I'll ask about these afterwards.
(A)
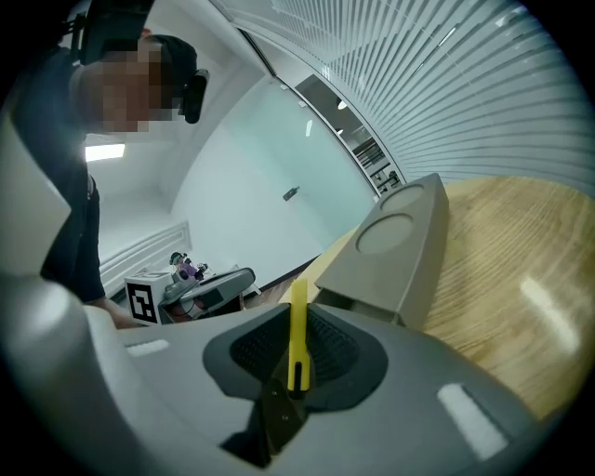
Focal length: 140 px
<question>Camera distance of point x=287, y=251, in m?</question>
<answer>Maybe 2.03 metres.</answer>
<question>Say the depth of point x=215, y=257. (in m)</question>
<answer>Around 2.51 metres.</answer>
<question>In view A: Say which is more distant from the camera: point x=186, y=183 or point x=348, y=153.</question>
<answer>Point x=186, y=183 is farther.</answer>
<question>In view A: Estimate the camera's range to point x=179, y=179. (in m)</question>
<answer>2.06 metres.</answer>
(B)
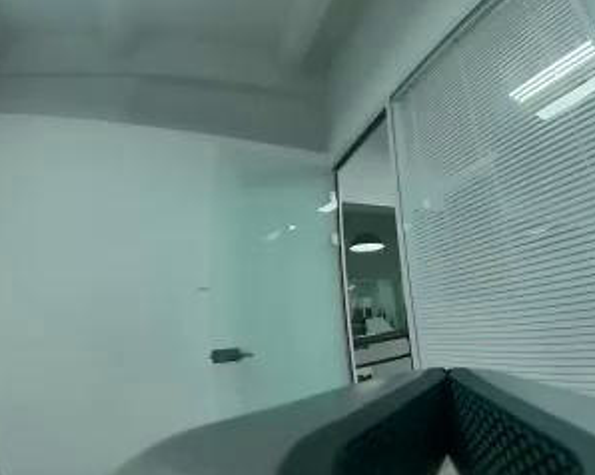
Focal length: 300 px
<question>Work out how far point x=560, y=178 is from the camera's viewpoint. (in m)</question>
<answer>0.65 metres or so.</answer>
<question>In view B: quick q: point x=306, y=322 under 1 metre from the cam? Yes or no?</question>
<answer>no</answer>
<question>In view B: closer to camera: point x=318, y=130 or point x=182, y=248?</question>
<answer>Point x=182, y=248 is nearer.</answer>
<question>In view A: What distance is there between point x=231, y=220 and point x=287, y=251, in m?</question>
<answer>roughly 1.01 metres</answer>
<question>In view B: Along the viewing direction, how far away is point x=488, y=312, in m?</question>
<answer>Looks like 0.94 metres.</answer>
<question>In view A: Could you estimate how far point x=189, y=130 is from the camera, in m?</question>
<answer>The camera is 1.69 metres from point x=189, y=130.</answer>
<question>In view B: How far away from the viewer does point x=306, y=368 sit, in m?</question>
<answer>Around 2.06 metres.</answer>
